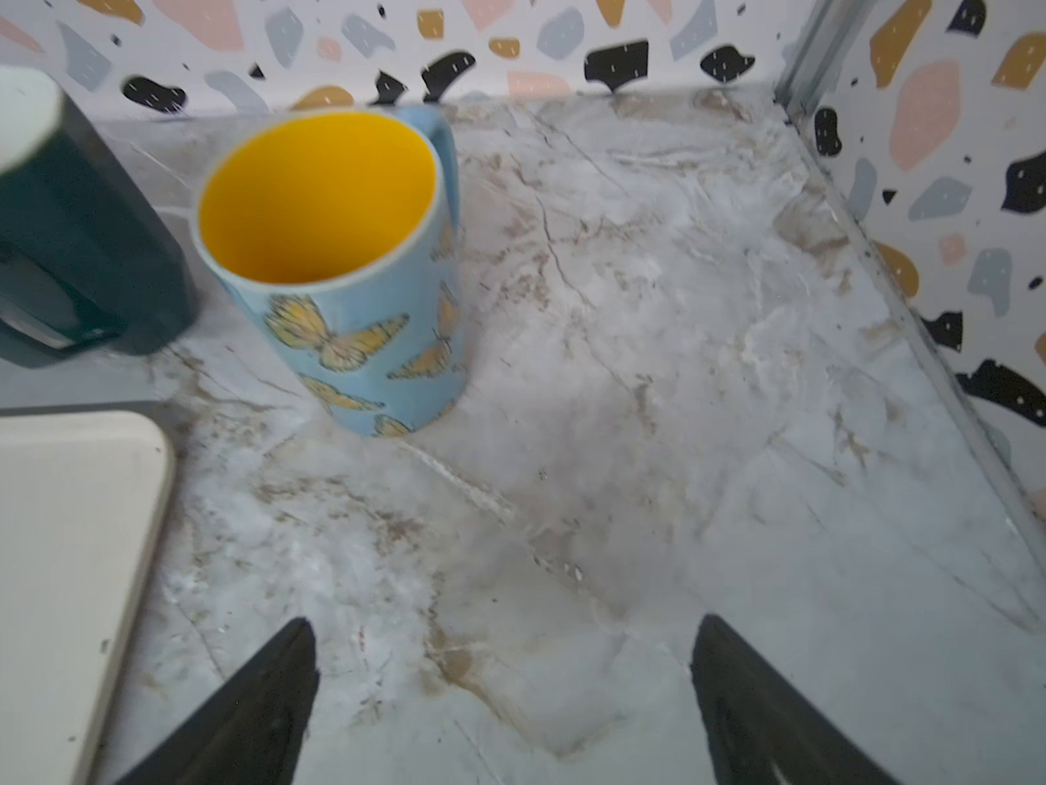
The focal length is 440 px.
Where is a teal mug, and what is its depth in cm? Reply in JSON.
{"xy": [42, 257], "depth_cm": 18.2}
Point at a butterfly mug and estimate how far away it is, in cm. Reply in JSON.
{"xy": [325, 208], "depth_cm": 19.0}
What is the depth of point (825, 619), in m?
0.193
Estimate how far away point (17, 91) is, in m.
0.191
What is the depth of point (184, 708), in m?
0.179
